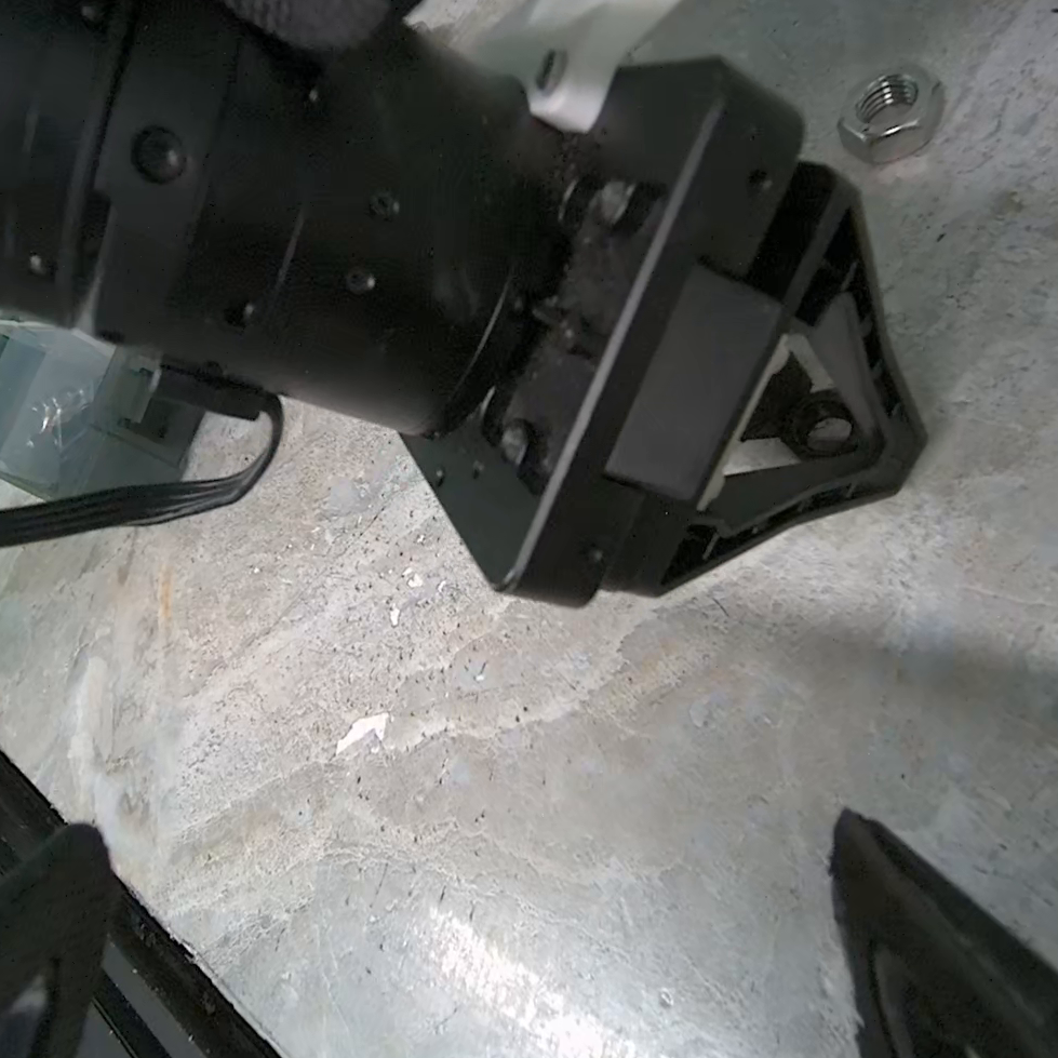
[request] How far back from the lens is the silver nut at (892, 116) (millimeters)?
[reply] roughly 192 millimeters
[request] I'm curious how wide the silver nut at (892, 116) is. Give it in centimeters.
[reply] roughly 2.3 centimeters
